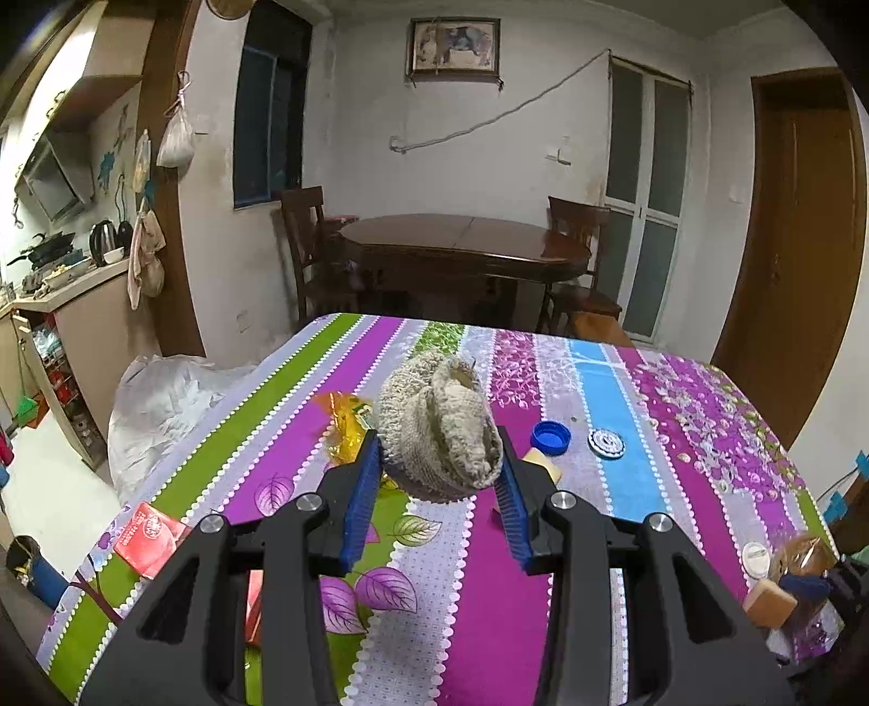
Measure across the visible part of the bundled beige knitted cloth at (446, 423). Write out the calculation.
Real size: about 3.4 cm
Endpoints: (381, 446), (489, 408)
Size in the image = sqrt((489 - 381)^2 + (446 - 408)^2) = 114 px
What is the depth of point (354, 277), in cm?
188.7
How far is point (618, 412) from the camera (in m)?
0.356
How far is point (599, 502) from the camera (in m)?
0.242
